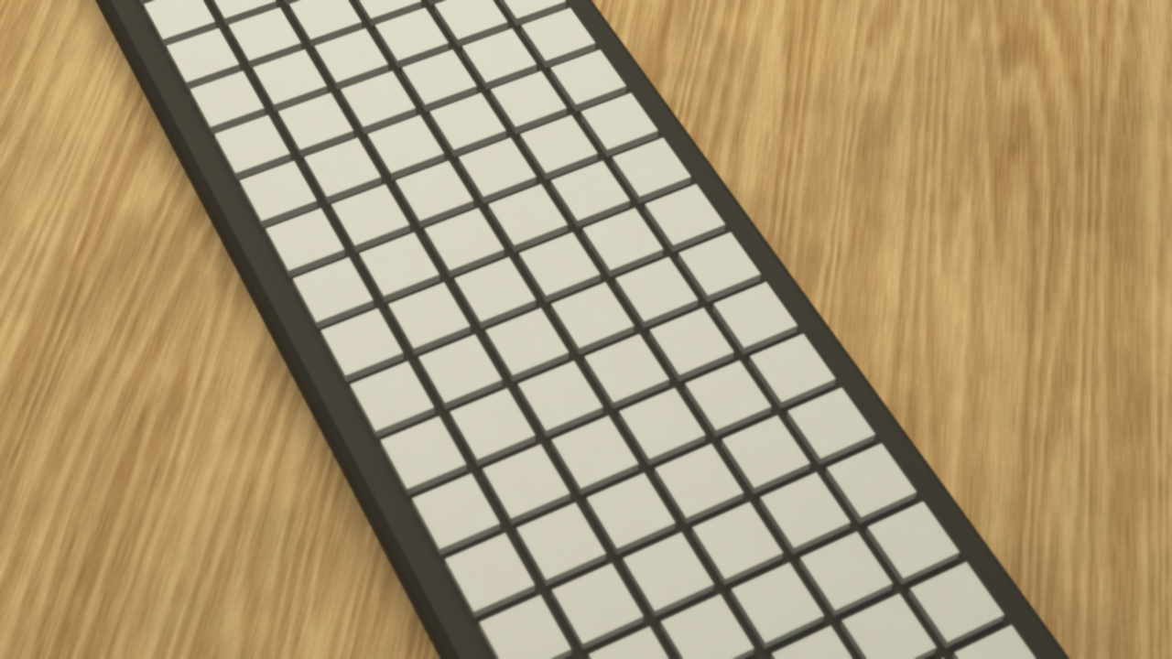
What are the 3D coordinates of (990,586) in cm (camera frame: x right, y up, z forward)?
(9.7, -6.1, 48.7)

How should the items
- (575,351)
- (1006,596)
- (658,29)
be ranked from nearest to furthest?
(1006,596) < (575,351) < (658,29)

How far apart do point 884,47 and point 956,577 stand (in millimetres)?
193

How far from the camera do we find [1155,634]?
0.49 meters

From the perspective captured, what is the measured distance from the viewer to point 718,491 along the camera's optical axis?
1.633 ft

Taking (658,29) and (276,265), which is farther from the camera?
(658,29)

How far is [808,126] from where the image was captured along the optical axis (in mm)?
593

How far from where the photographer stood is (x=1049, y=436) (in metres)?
0.53

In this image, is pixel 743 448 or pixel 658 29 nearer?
pixel 743 448

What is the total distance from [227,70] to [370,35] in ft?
0.14

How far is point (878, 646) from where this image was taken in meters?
0.47

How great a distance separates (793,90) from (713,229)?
0.244ft

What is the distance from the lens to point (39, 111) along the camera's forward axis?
0.59 m

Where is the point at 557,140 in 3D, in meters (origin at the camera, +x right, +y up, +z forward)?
(-0.008, 0.053, 0.566)

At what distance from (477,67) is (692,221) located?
8.2 centimetres

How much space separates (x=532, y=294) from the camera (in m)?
0.54

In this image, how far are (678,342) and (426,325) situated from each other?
0.214 ft

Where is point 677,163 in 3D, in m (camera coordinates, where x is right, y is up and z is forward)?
(0.025, 0.046, 0.561)

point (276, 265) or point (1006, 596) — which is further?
point (276, 265)

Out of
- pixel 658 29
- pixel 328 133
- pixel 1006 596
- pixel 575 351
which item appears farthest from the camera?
pixel 658 29

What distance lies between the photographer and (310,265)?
0.54m

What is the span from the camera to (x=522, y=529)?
49.1cm

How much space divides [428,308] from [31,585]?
12.1cm
